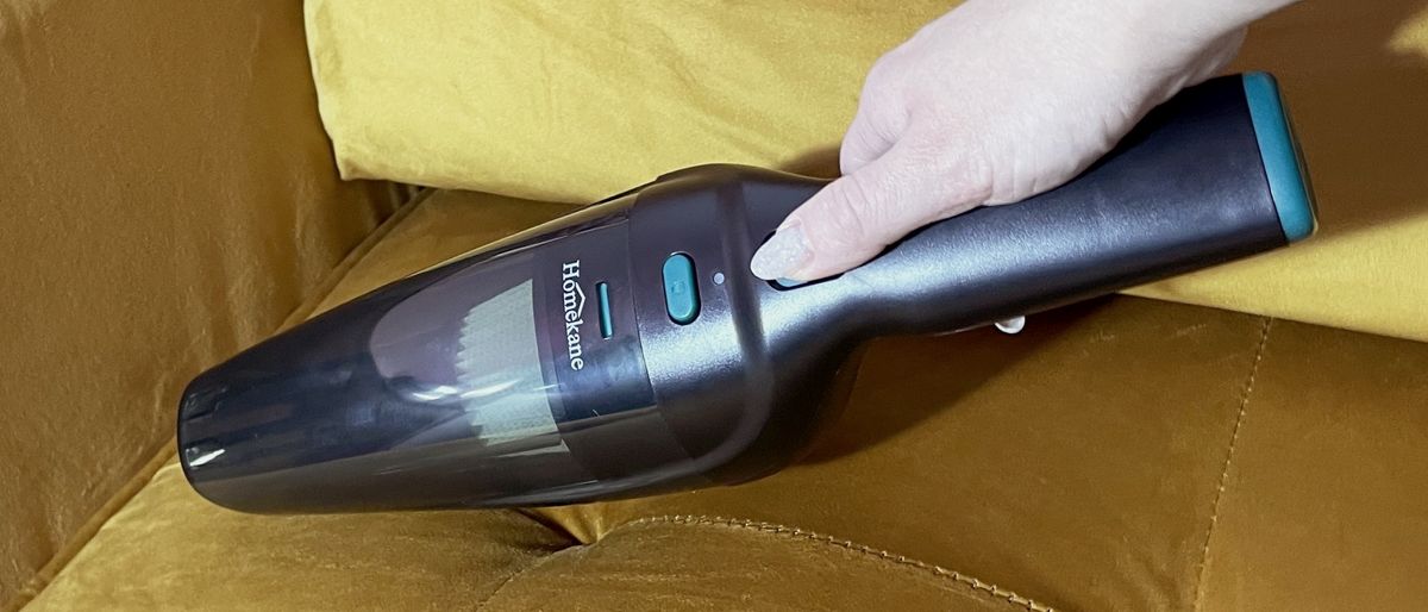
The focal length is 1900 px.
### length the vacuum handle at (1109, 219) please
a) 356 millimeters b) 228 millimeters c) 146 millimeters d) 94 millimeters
c) 146 millimeters

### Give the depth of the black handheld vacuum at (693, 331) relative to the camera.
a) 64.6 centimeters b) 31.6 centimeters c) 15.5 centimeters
a) 64.6 centimeters

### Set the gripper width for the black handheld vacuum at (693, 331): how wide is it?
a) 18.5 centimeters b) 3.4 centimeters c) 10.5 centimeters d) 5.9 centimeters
c) 10.5 centimeters

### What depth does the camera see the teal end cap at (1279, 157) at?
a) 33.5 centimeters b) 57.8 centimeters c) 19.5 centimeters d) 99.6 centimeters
b) 57.8 centimeters

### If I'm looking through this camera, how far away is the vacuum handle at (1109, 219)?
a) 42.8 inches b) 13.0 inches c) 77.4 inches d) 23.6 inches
d) 23.6 inches

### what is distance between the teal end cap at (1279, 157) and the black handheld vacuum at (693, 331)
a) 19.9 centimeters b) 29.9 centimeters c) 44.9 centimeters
a) 19.9 centimeters

